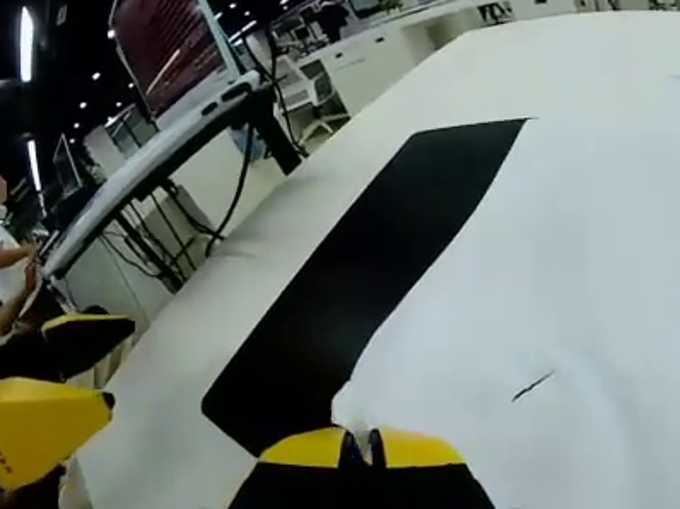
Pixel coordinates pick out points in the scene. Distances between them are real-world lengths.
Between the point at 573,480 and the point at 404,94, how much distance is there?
53.9 centimetres

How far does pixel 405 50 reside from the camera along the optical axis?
213.4 cm

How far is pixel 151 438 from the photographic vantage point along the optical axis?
193 millimetres

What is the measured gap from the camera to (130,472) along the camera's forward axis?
175 millimetres

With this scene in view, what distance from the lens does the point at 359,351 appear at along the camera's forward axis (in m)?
0.172

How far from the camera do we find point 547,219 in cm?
17.1

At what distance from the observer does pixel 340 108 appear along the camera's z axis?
3014 mm

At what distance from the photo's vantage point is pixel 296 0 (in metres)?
4.627

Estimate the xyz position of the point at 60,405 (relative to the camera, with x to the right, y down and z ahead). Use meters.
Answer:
(-0.073, 0.038, 0.066)

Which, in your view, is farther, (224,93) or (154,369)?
(224,93)

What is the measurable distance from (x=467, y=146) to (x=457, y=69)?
323 millimetres

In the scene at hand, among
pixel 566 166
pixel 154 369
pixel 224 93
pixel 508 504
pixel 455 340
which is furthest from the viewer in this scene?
pixel 224 93

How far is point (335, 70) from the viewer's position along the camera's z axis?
253.9 centimetres

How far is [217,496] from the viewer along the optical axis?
0.454 feet

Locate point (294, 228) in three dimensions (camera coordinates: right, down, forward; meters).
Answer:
(-0.040, -0.024, 0.317)

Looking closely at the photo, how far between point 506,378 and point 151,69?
0.551m

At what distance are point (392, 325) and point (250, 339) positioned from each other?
0.099 meters

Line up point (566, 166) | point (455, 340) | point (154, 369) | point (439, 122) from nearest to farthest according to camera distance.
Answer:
point (455, 340) < point (566, 166) < point (154, 369) < point (439, 122)

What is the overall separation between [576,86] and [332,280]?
12.66 inches

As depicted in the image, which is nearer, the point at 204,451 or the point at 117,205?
the point at 204,451

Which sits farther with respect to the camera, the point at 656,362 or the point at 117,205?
the point at 117,205

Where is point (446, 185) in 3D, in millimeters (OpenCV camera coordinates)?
(77, -51, 249)

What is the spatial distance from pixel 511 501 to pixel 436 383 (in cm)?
5.9
